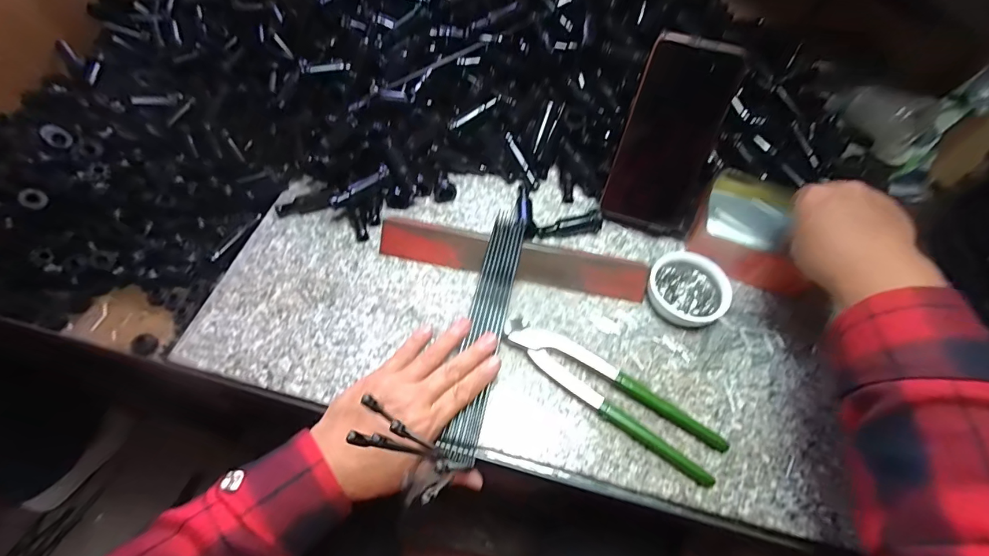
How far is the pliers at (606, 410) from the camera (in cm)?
36.5
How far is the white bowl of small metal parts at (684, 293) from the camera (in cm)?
41.1
